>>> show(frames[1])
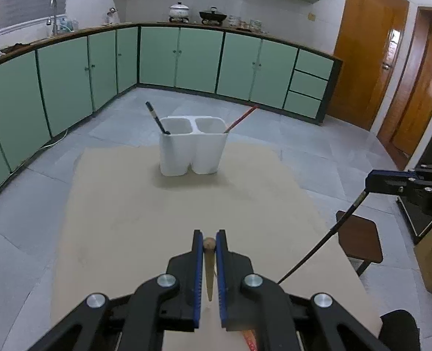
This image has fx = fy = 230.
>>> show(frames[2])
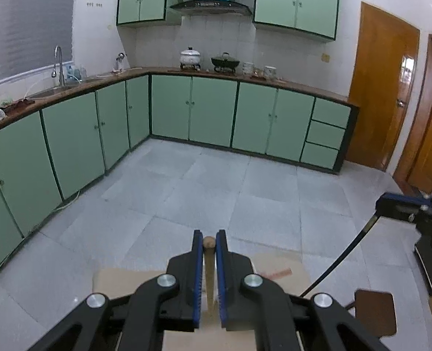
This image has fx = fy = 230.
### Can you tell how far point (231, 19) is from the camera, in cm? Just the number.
213.0

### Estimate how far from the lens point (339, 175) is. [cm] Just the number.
220.0

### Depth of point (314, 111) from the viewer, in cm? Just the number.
193.3

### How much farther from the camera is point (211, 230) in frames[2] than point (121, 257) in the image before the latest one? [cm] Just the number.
104.6

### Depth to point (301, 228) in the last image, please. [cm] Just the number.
147.7

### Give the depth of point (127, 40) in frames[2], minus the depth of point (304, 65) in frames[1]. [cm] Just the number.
39.0

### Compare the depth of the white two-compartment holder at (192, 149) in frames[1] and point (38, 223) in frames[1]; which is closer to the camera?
white two-compartment holder at (192, 149) in frames[1]

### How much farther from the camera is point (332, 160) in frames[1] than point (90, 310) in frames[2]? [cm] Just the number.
170.0

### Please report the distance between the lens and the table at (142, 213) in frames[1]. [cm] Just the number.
42.9

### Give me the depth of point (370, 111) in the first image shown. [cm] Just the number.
245.7

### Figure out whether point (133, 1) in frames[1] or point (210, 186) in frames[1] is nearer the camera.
point (210, 186) in frames[1]

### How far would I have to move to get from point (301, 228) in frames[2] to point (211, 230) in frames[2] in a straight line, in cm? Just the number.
63.5

